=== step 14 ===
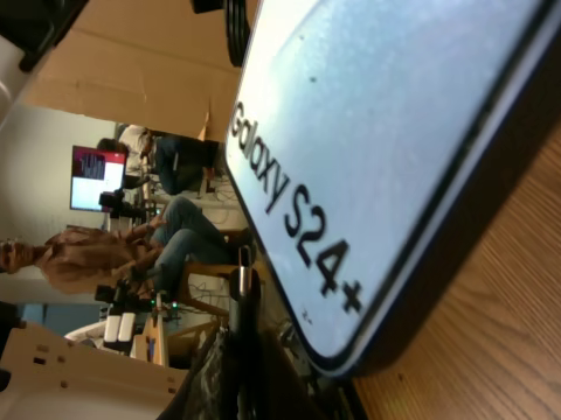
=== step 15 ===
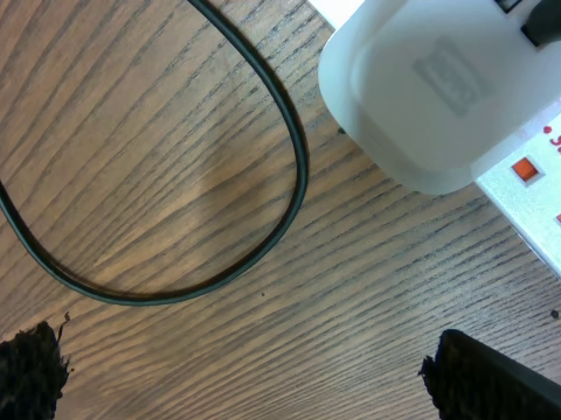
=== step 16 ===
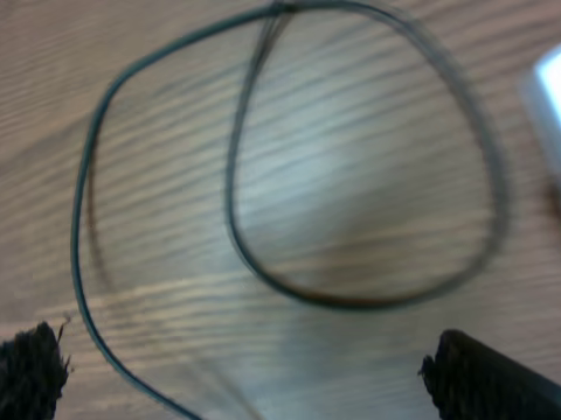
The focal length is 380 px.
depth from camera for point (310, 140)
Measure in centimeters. ~22 cm.
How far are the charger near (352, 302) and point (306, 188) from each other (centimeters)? ~7 cm.
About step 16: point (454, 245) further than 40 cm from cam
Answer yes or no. No.
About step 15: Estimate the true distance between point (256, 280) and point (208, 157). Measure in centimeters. ~6 cm.
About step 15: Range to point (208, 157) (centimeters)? ~16 cm.
